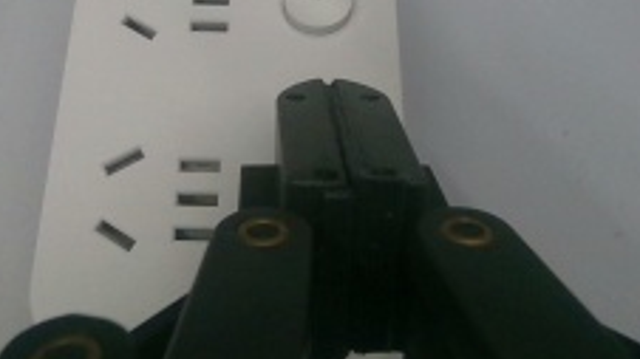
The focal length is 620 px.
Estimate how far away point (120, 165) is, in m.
0.114
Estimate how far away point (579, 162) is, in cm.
14.8
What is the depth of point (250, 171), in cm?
9.1
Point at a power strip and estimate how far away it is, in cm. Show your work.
Position in the image: (236, 4)
Opposite edges: (76, 16), (397, 66)
Apparent size = √((397 − 76)² + (66 − 16)²) = 325 px
Real size ≈ 6.6 cm
Distance = focal length × real size / apparent size = 620 × 6.6 / 325 = 12.6 cm
